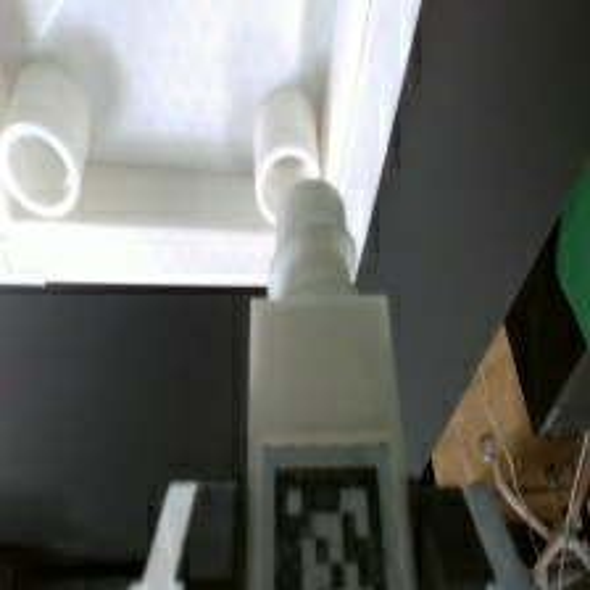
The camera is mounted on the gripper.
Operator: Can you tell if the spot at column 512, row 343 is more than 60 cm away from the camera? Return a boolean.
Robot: true
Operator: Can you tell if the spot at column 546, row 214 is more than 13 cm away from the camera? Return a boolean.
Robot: true
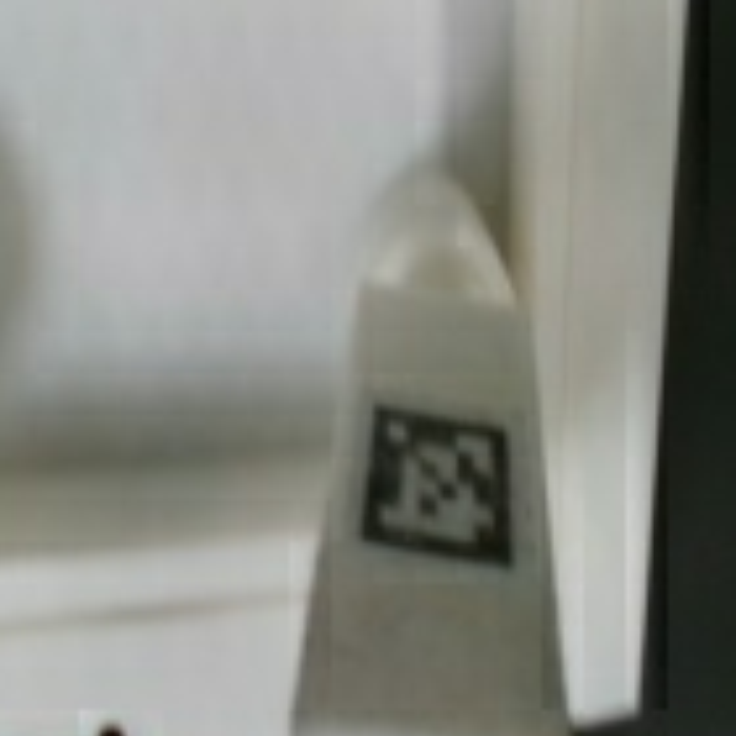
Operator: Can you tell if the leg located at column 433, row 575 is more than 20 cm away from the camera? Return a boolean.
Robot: false
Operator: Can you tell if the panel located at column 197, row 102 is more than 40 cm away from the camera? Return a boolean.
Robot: false
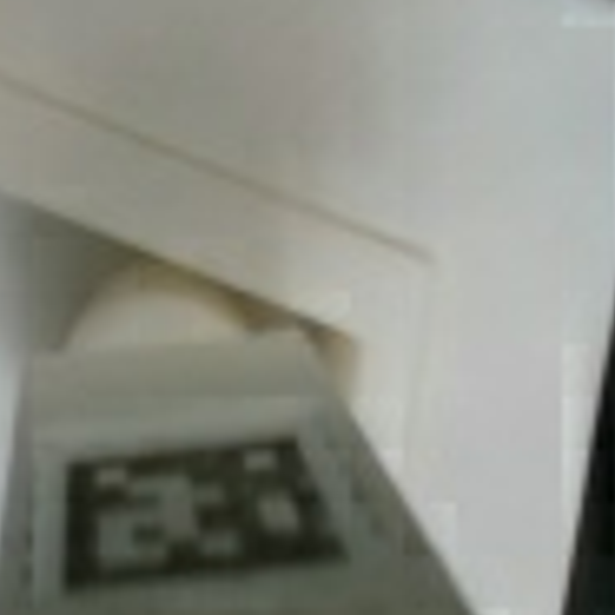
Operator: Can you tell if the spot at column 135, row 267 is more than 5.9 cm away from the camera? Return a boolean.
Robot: true
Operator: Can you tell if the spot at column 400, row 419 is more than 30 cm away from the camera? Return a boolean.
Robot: false
